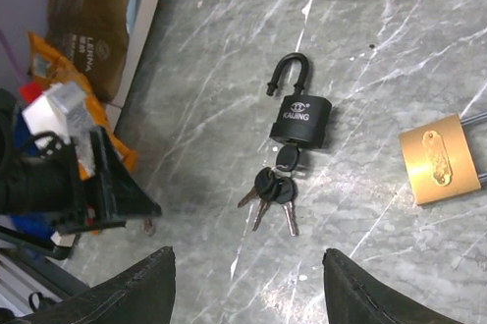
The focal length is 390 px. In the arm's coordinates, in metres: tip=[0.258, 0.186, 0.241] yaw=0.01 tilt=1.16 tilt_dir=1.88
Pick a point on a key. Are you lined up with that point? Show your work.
Key: pixel (287, 195)
Going straight down, the gripper lands at: (407, 271)
Error right in the image ≈ -0.113 m
Error up in the image ≈ 0.080 m
Image right, in the arm's axes = (cos(yaw), sin(yaw)) = (cos(0.01), sin(0.01)) = (1.000, 0.010)
Image up, in the arm's axes = (-sin(yaw), cos(yaw)) = (-0.010, 1.000)
Move = error right * image right + error up * image up = -0.113 * (1.000, 0.010) + 0.080 * (-0.010, 1.000) = (-0.114, 0.079) m
Target = tip + move = (0.258, 0.186) + (-0.114, 0.079) = (0.144, 0.265) m
Length of the move = sqrt((-0.114)^2 + 0.079^2) = 0.139 m
Lined up (within 0.02 m)? 0.139 >= 0.02, so no
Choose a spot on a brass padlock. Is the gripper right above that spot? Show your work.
Brass padlock: pixel (437, 155)
Going straight down, the gripper lands at: (407, 271)
Error right in the image ≈ 0.036 m
Error up in the image ≈ 0.094 m
Image right, in the arm's axes = (cos(yaw), sin(yaw)) = (cos(0.01), sin(0.01)) = (1.000, 0.010)
Image up, in the arm's axes = (-sin(yaw), cos(yaw)) = (-0.010, 1.000)
Move = error right * image right + error up * image up = 0.036 * (1.000, 0.010) + 0.094 * (-0.010, 1.000) = (0.035, 0.094) m
Target = tip + move = (0.258, 0.186) + (0.035, 0.094) = (0.293, 0.280) m
Length of the move = sqrt(0.035^2 + 0.094^2) = 0.100 m
Lined up (within 0.02 m)? 0.100 >= 0.02, so no
